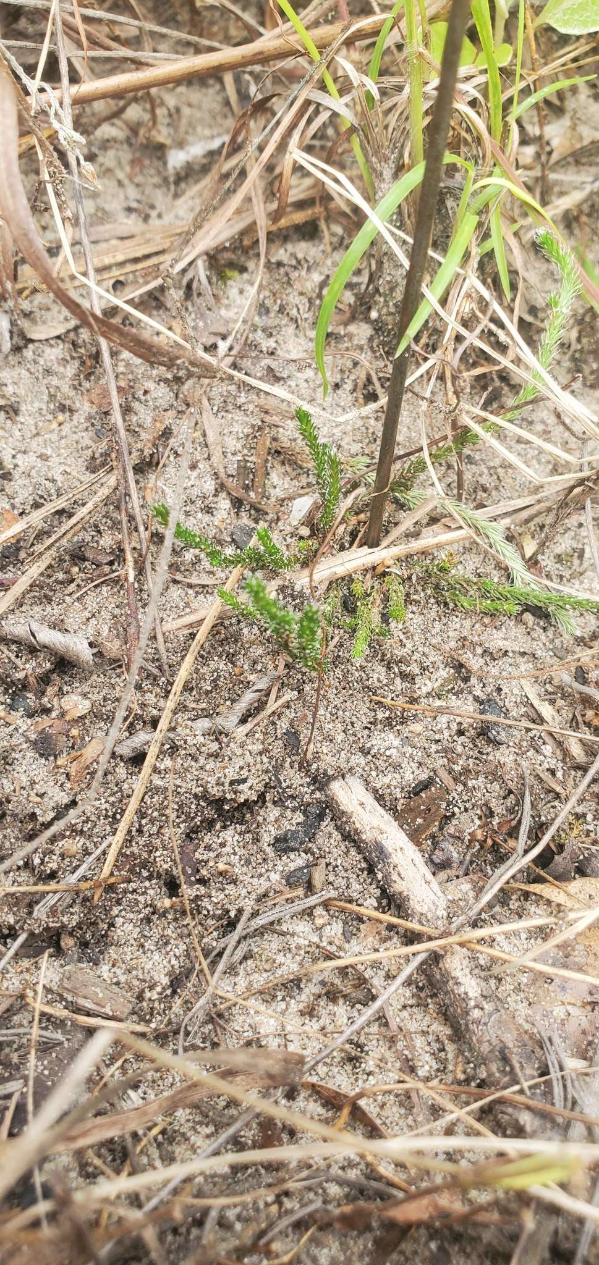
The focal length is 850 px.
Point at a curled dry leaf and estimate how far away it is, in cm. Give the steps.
Pixel: (94, 993)
Edges: (60, 974), (129, 1012)
Size in the image = √((129 - 60)² + (1012 - 974)²) = 79 px
Actual size ≈ 2.2 cm
Depth = focal length × actual size / size in the image = 850 × 2.2 / 79 = 23.7 cm
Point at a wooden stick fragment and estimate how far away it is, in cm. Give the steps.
Pixel: (162, 730)
Edges: (94, 902), (253, 538)
Size in the image = √((253 - 94)² + (902 - 538)²) = 397 px
Actual size ≈ 12.5 cm
Depth = focal length × actual size / size in the image = 850 × 12.5 / 397 = 26.8 cm
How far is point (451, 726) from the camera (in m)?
0.277
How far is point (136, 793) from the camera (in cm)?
25.9
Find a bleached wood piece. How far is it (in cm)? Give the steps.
Pixel: (432, 910)
Edges: (344, 778), (515, 1076)
Size in the image = √((515 - 344)² + (1076 - 778)²) = 344 px
Actual size ≈ 9.5 cm
Depth = focal length × actual size / size in the image = 850 × 9.5 / 344 = 23.5 cm
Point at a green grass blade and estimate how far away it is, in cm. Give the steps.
Pixel: (357, 256)
Edges: (324, 395), (418, 165)
Size in the image = √((418 - 324)² + (395 - 165)²) = 248 px
Actual size ≈ 7.2 cm
Depth = focal length × actual size / size in the image = 850 × 7.2 / 248 = 24.7 cm
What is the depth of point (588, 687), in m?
0.290
